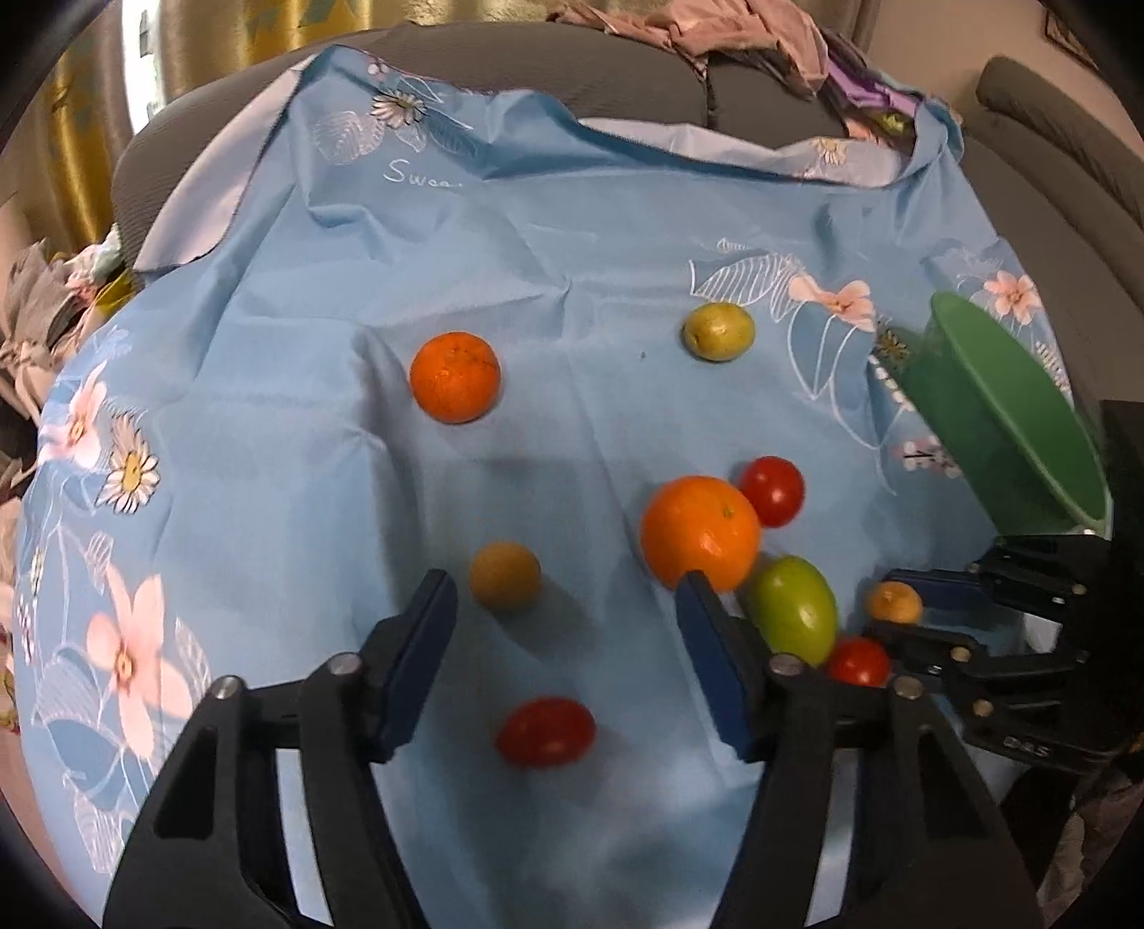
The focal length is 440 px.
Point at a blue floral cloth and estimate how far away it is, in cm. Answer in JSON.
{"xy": [287, 429], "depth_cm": 16.0}
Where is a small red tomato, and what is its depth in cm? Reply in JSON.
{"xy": [545, 731], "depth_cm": 11.7}
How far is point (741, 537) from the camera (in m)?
0.146
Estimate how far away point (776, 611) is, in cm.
14.2
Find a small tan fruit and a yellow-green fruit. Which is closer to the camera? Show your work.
Small tan fruit: at (505, 574), depth ~ 14.7 cm
Yellow-green fruit: at (719, 331), depth ~ 22.8 cm
Comparison: 14.7 < 22.8
Closer to the camera: small tan fruit
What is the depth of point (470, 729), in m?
0.129
